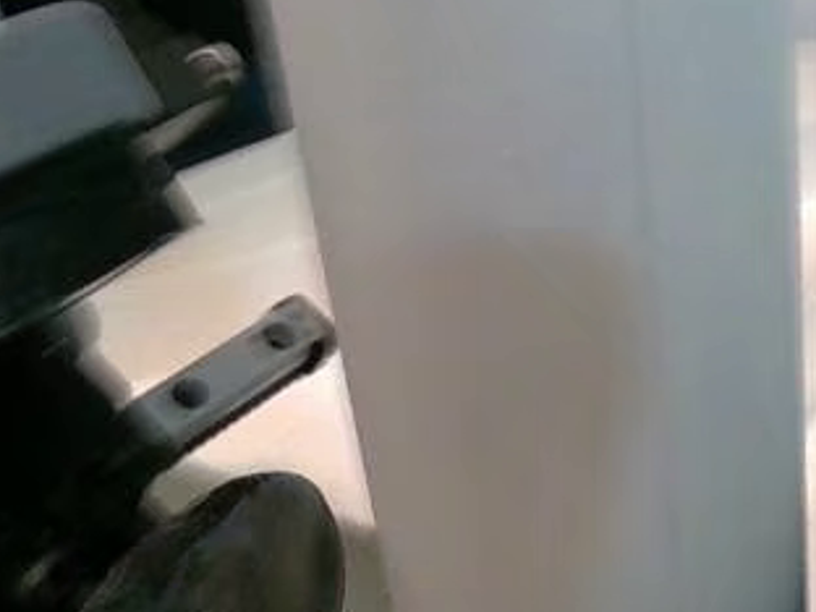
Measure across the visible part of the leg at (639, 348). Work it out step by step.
True size ≈ 3.8 cm
Endpoints: (345, 370), (802, 337)
Apparent size = √((802 − 345)² + (370 − 337)²) = 458 px
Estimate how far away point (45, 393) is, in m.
0.122
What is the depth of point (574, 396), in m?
0.083
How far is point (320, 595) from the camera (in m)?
0.091
